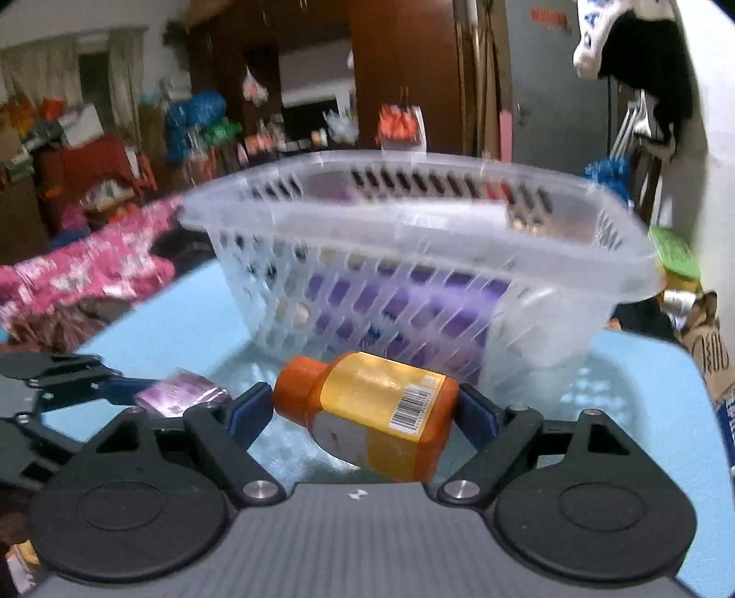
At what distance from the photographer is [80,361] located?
0.548 ft

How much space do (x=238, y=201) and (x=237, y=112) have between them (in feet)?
10.726

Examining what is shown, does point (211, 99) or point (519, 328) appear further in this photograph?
point (211, 99)

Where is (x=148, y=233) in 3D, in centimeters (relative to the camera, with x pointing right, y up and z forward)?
(-105.5, 36.7, 140.2)

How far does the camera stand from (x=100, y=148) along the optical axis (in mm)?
2074

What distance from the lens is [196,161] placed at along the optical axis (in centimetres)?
263.1

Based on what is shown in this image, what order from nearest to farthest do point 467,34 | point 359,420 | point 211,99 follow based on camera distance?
point 359,420
point 467,34
point 211,99

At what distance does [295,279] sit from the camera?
0.222m

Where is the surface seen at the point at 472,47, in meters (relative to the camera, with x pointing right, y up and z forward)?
(0.815, 1.968, 1.937)

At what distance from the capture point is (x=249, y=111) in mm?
2689

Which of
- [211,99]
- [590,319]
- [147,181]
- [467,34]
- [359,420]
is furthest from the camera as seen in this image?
[147,181]

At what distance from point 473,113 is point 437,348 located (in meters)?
2.525

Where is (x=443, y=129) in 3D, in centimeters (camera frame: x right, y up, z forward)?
(53.9, 123.9, 209.5)

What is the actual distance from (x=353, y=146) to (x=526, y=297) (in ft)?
8.667

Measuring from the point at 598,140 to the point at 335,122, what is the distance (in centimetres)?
208.1

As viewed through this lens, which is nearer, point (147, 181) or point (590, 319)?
point (590, 319)

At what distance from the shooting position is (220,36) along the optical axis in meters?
2.294

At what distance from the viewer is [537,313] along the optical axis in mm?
159

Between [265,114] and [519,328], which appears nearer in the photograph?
[519,328]

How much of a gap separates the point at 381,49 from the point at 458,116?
755 millimetres

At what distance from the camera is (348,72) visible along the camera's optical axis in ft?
8.286

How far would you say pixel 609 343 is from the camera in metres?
0.252

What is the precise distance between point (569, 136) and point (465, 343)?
2.617 m
